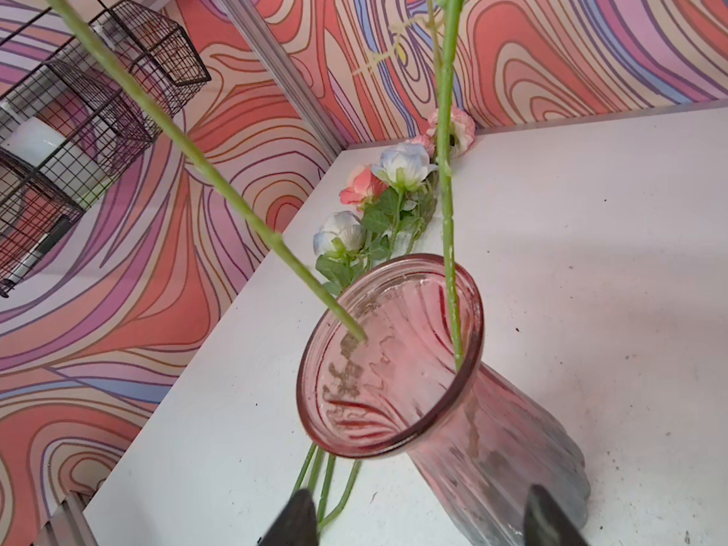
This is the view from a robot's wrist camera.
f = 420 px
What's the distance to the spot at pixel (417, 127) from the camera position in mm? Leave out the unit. 771
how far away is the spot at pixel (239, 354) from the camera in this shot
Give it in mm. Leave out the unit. 657
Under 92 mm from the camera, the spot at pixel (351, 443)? No.
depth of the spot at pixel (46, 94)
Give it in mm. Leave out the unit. 610
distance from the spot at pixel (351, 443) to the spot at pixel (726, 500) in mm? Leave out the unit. 256
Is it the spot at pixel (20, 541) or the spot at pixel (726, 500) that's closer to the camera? spot at pixel (726, 500)
